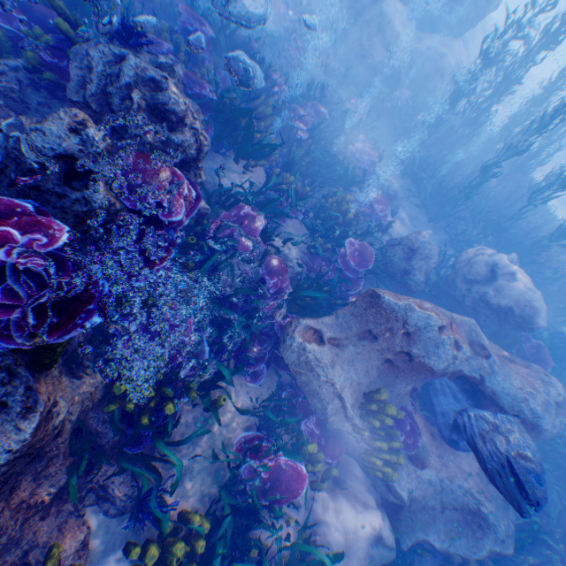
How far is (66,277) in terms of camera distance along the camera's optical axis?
84.4 inches

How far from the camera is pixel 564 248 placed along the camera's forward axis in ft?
42.2

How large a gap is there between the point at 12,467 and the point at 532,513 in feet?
34.1

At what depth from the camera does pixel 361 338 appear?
227 inches

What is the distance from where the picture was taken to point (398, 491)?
17.9ft

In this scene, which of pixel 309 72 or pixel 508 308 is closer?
pixel 508 308

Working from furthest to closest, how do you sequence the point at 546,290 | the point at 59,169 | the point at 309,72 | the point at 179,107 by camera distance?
the point at 309,72 > the point at 546,290 > the point at 179,107 > the point at 59,169

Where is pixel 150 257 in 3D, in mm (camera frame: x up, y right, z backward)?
(303, -1590, -3402)

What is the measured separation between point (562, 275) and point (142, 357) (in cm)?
1442

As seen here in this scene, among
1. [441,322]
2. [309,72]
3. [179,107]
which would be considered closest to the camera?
[179,107]

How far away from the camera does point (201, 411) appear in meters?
4.73

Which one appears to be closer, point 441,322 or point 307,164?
point 441,322

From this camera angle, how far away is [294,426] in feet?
19.6

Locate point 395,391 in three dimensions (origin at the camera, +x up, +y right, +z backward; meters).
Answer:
(-2.31, 2.41, -6.04)

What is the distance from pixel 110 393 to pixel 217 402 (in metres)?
1.53

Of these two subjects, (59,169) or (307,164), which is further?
(307,164)

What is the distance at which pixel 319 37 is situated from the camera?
1449cm

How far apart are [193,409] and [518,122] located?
59.6ft

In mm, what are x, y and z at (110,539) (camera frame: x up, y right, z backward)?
(-3080, -2062, -3393)

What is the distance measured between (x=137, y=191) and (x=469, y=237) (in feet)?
41.4

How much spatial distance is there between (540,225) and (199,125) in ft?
53.9

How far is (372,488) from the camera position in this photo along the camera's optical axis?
5762mm

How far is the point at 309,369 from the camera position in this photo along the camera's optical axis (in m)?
5.61
